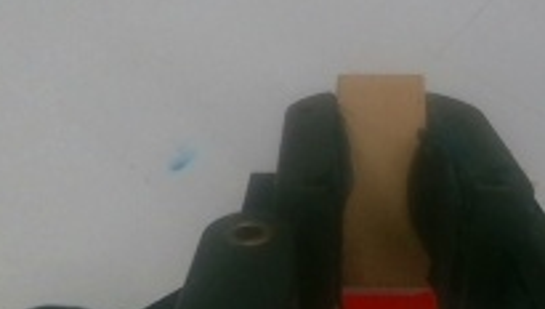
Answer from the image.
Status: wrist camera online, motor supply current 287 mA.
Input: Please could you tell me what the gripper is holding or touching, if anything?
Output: A tan block-like piece
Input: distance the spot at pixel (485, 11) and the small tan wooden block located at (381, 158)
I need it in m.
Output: 0.209m
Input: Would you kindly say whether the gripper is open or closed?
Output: Closed around an object
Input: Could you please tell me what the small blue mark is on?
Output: The small blue mark is on the pale, whitish surface.
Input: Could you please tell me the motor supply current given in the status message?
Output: The motor supply current is 287 mA.
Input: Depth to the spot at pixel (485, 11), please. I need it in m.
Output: 0.275m
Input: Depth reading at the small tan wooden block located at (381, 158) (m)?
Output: 0.099m
